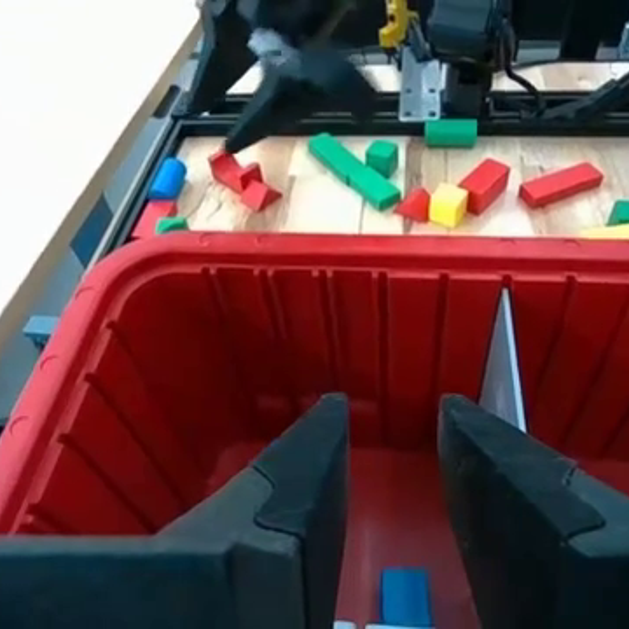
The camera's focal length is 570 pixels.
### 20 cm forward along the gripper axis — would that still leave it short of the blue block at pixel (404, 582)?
Nope.

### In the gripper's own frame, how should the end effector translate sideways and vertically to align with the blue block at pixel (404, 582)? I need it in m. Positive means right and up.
0.027, -0.211

